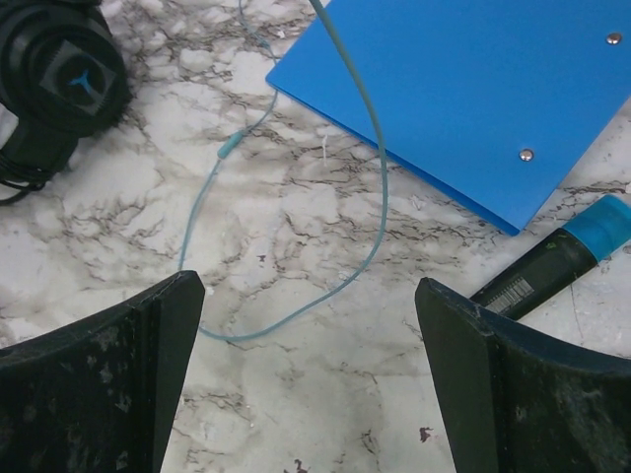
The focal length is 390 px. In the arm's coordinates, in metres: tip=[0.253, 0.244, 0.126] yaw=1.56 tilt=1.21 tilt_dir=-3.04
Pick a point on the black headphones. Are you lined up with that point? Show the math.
Black headphones: at (64, 88)
Going straight down, the gripper lands at: (360, 321)
Offset right in the picture ~ -0.209 m
Offset up in the picture ~ 0.180 m
Picture right, in the arm's axes = (cos(yaw), sin(yaw)) = (cos(1.56), sin(1.56)) = (0.011, 1.000)
Picture up, in the arm's axes = (-sin(yaw), cos(yaw)) = (-1.000, 0.011)
Move = offset right * picture right + offset up * picture up = -0.209 * (0.011, 1.000) + 0.180 * (-1.000, 0.011) = (-0.182, -0.207) m
Goal = tip + move = (0.253, 0.244) + (-0.182, -0.207) = (0.071, 0.037) m
Distance to move = sqrt((-0.182)**2 + (-0.207)**2) = 0.276 m
Lined up (within 0.02 m)? 0.276 >= 0.02, so no
